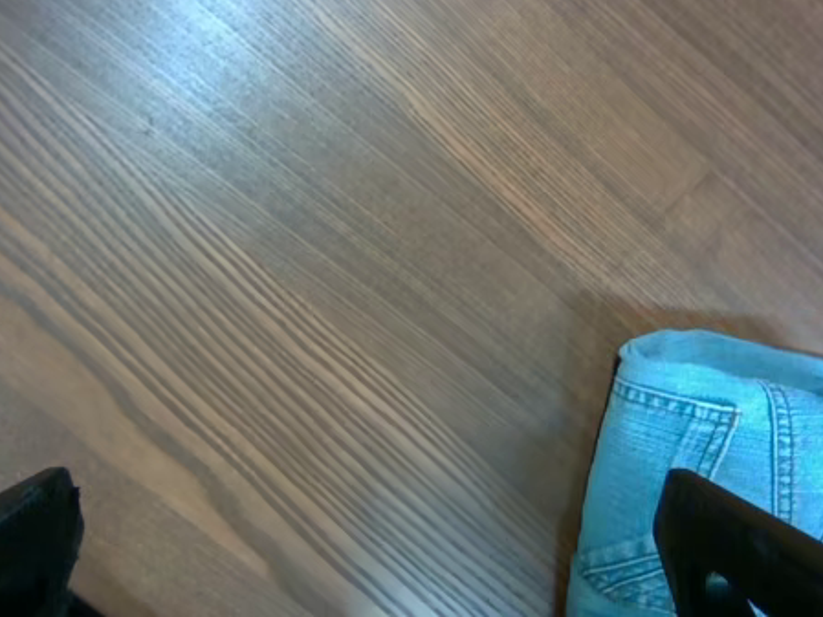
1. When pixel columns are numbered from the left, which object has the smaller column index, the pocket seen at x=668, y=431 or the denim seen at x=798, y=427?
The pocket.
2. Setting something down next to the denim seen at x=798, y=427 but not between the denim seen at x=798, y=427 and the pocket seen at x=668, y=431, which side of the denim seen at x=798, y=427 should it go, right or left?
Right.
